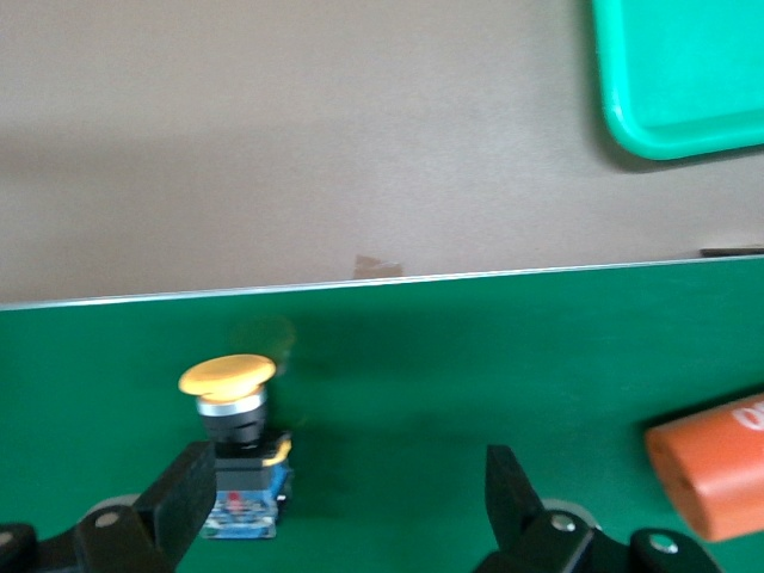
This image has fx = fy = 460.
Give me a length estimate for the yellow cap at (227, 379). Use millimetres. My estimate is 41 millimetres.
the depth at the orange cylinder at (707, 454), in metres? 0.182 metres from the camera.
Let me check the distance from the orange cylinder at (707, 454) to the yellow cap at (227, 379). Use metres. That's roughly 0.199 metres.
